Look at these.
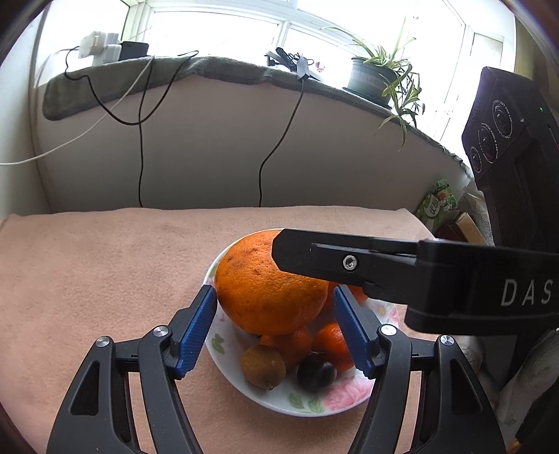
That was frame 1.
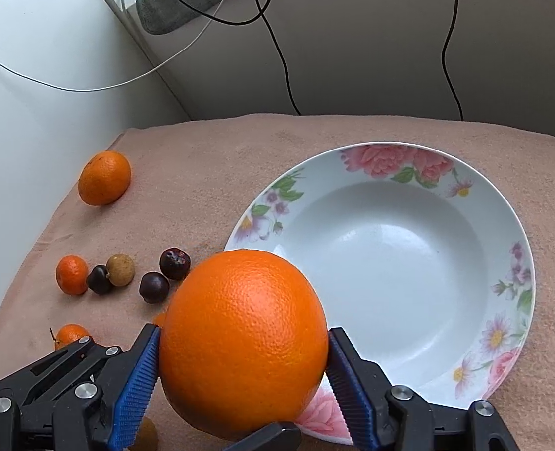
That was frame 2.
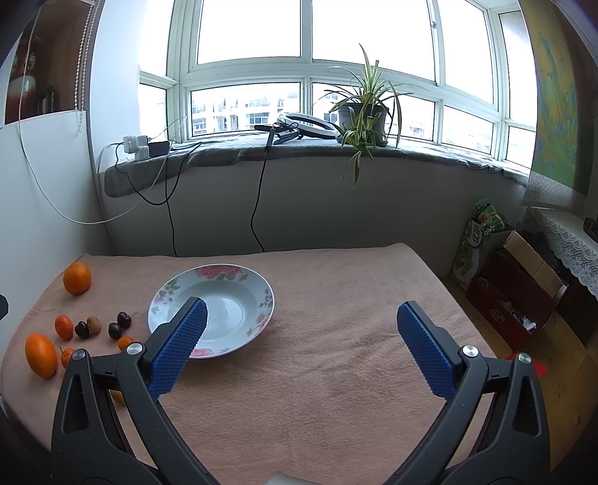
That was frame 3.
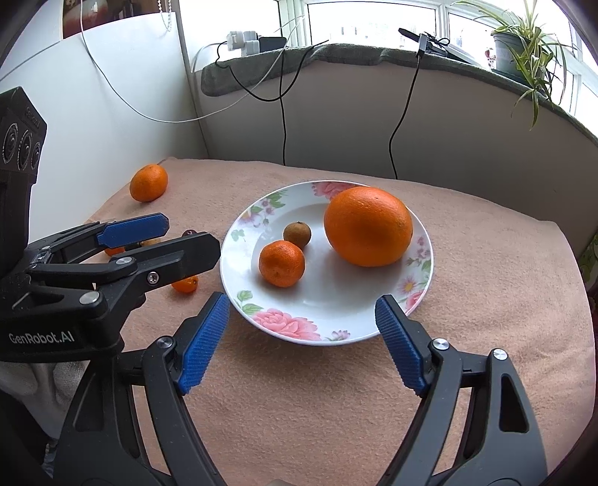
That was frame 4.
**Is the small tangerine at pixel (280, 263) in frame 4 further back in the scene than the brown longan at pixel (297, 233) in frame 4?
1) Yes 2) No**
2) No

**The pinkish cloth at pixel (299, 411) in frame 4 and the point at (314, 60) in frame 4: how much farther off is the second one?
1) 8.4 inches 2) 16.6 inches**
1) 8.4 inches

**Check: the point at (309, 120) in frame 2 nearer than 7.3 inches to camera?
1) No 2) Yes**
1) No

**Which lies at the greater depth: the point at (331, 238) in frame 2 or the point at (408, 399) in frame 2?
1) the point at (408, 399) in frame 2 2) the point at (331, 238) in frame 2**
2) the point at (331, 238) in frame 2

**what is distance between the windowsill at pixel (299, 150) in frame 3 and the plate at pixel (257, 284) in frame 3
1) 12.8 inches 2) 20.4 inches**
1) 12.8 inches

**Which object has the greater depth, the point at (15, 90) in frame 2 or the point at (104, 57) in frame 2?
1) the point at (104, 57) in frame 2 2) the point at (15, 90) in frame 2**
1) the point at (104, 57) in frame 2

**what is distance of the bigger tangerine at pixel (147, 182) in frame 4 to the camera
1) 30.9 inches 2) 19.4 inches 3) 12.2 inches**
3) 12.2 inches

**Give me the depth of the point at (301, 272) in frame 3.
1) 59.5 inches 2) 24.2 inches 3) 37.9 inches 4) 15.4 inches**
4) 15.4 inches

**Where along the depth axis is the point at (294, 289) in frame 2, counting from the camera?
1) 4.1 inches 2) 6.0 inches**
1) 4.1 inches

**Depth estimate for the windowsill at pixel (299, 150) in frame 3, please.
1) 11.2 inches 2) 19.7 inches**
2) 19.7 inches

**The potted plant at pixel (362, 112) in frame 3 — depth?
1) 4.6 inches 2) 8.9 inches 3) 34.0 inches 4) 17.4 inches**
4) 17.4 inches

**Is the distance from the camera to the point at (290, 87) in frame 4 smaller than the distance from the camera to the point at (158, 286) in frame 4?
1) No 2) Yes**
1) No

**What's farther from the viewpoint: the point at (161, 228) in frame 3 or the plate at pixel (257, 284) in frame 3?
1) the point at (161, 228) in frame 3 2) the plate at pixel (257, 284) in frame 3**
1) the point at (161, 228) in frame 3

